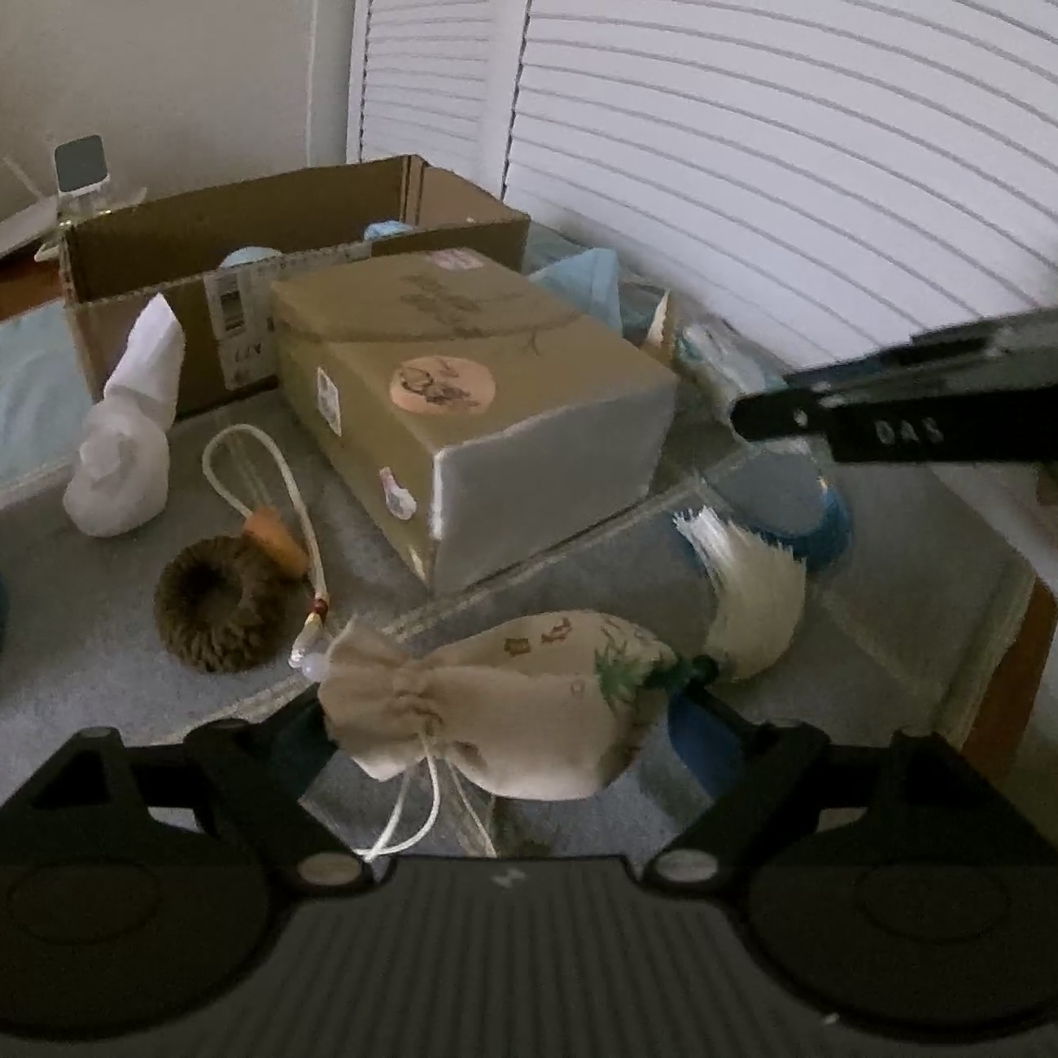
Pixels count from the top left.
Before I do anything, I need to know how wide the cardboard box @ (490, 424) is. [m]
0.108m
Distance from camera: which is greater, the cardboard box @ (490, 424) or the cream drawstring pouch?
the cardboard box
